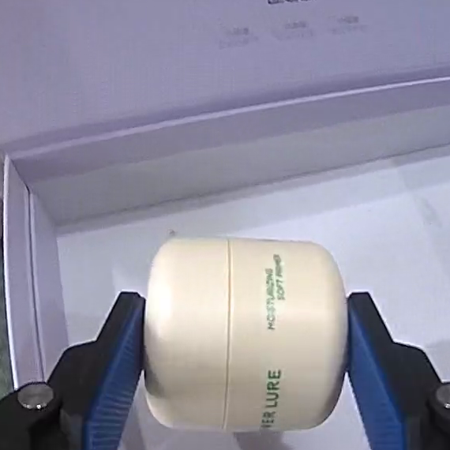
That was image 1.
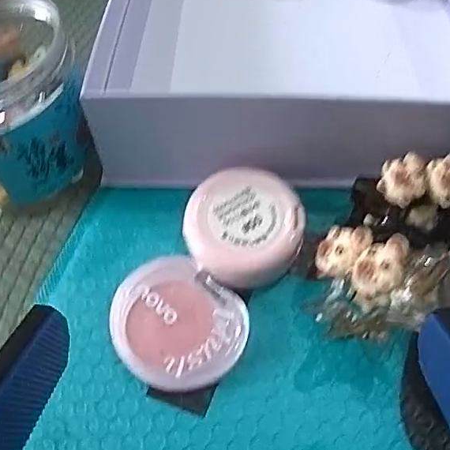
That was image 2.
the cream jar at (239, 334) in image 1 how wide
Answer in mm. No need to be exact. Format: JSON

{"answer_mm": 45}

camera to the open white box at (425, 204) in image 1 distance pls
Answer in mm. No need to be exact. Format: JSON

{"answer_mm": 213}

